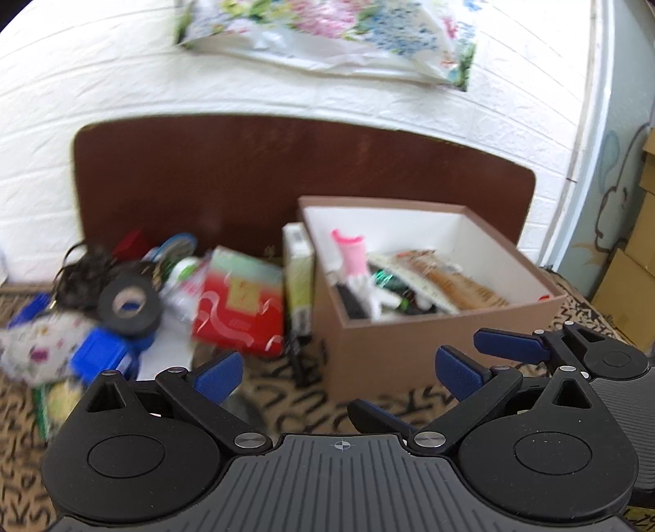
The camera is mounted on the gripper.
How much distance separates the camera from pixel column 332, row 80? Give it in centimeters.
38.2 centimeters, roughly.
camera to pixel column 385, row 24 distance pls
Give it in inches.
It's about 12.3 inches away.
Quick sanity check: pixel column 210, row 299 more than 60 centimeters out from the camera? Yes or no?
No
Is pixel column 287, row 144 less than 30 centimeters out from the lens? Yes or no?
No
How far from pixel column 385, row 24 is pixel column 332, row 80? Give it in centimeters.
It's about 11.9 centimeters.
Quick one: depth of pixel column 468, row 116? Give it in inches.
About 18.6 inches from the camera.
